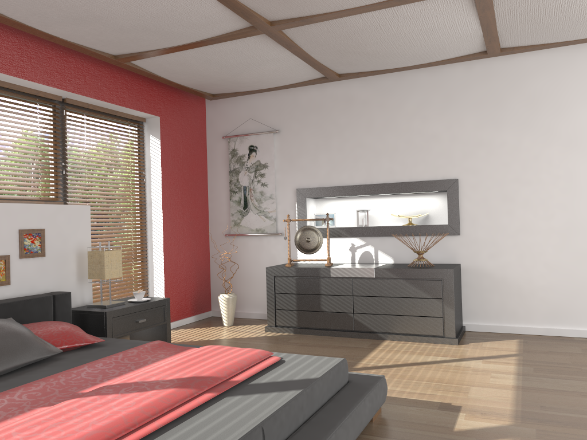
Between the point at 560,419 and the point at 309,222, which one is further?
the point at 309,222

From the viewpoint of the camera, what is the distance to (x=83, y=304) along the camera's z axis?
156 inches

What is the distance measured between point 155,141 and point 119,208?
2.53 feet

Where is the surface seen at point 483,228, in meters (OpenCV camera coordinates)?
(1.69, 0.08, 4.51)

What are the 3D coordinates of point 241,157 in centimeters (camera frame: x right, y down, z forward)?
(-56, -68, 552)

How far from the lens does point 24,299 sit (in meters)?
3.30

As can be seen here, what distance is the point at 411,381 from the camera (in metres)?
3.16

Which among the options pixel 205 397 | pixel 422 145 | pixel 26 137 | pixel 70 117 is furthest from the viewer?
pixel 422 145

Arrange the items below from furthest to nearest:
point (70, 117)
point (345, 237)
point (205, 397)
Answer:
point (345, 237)
point (70, 117)
point (205, 397)

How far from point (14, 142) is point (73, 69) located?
29.5 inches

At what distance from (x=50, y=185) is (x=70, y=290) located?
34.3 inches

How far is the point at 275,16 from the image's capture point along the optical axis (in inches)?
133

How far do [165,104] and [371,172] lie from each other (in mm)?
2160

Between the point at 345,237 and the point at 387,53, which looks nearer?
the point at 387,53

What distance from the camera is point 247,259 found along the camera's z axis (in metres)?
5.52

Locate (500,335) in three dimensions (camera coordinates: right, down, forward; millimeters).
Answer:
(1772, 988, 4347)

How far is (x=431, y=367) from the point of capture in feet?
11.3

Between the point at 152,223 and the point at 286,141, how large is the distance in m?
1.60

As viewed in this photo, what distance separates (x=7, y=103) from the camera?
3.79 m

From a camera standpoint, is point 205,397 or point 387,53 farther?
point 387,53

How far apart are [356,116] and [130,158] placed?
223 cm

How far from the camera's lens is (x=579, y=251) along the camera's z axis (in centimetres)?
420

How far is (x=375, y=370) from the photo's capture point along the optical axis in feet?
11.2
